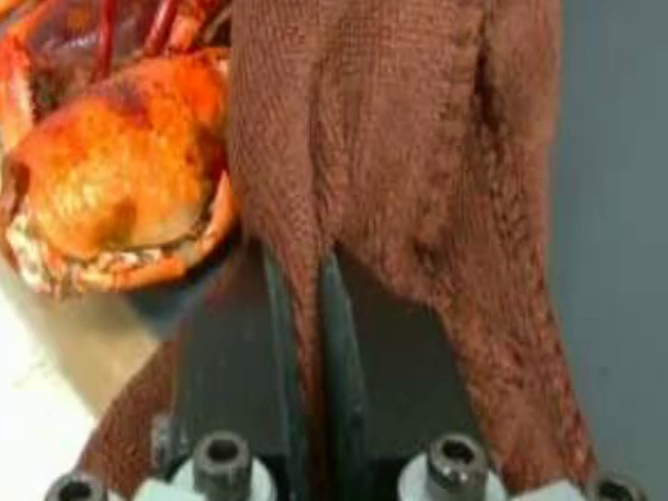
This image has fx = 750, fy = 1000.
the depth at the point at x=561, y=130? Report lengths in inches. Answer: About 6.7 in
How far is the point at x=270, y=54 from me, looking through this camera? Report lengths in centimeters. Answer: About 13.6 cm
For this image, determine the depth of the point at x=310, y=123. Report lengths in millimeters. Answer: About 132 mm
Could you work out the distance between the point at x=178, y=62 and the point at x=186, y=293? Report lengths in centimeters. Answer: About 3.6 cm
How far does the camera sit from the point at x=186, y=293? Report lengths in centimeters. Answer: About 14.4 cm
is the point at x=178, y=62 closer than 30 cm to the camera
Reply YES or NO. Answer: YES
